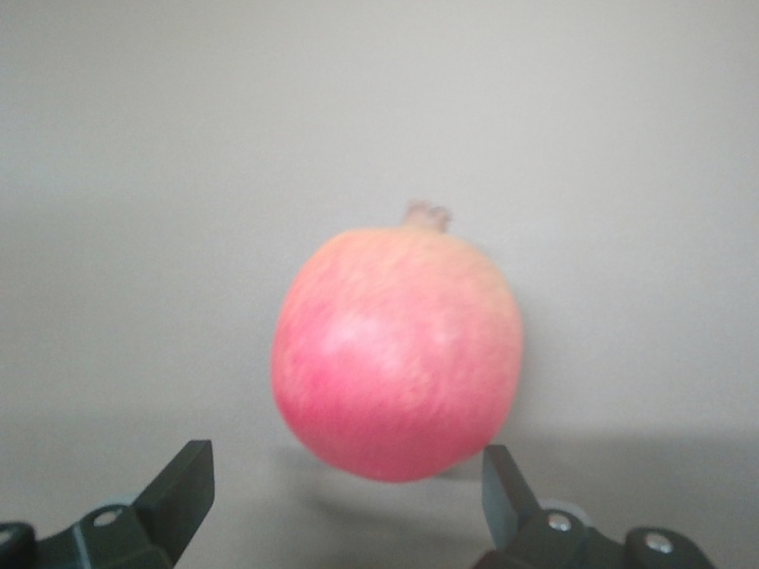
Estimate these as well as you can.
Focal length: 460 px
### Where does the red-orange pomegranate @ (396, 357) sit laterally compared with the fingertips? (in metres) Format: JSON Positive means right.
{"right_m": 0.014}

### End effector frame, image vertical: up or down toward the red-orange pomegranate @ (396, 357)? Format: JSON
{"value": "up"}

